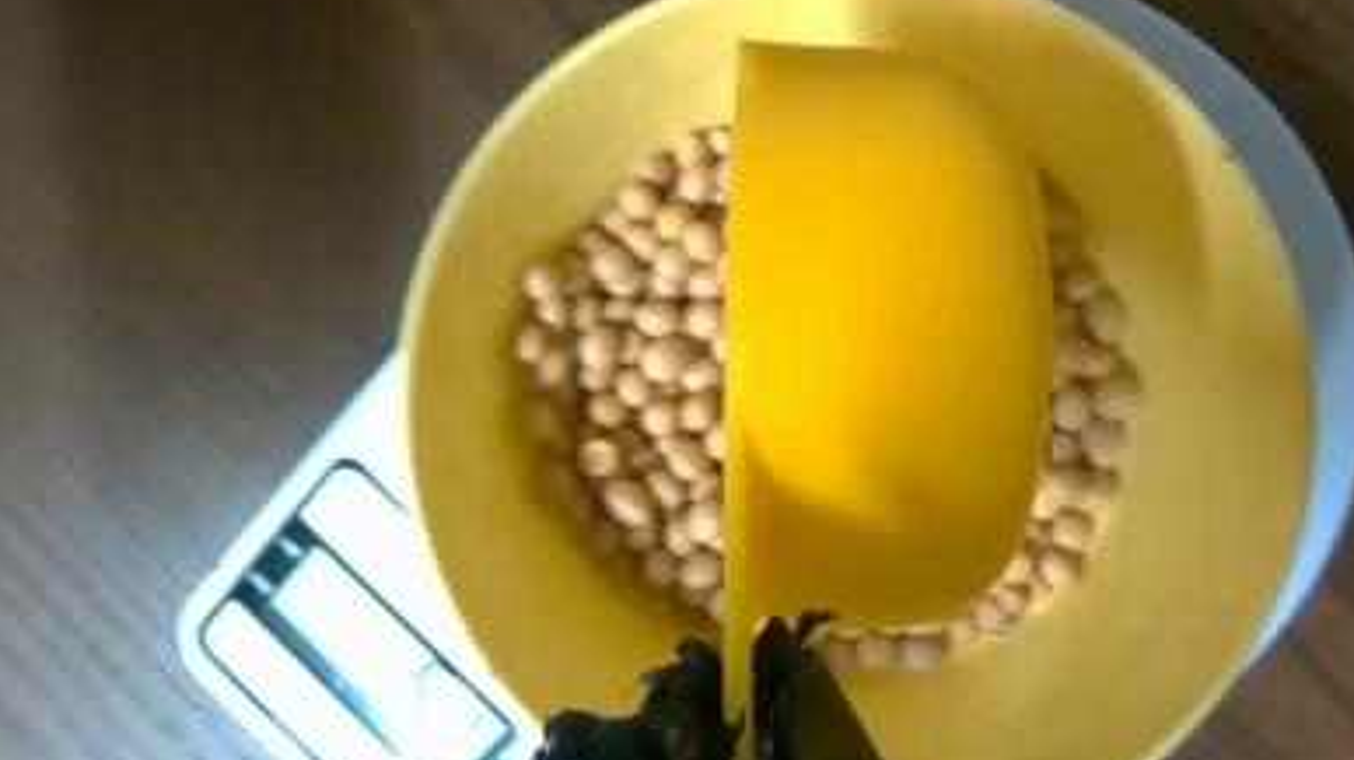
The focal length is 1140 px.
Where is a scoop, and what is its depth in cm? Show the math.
Location: (883, 232)
Opposite edges: (888, 54), (888, 625)
Apparent span = 625 − 54 = 571 px
Actual span ≈ 5.5 cm
Distance = focal length × actual span / apparent span = 1140 × 5.5 / 571 = 11.0 cm
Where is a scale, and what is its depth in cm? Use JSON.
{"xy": [323, 642], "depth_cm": 22.5}
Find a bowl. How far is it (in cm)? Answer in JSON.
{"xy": [1016, 733], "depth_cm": 16.3}
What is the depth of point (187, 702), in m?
0.247
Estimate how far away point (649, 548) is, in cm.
18.5
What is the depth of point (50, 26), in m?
0.246
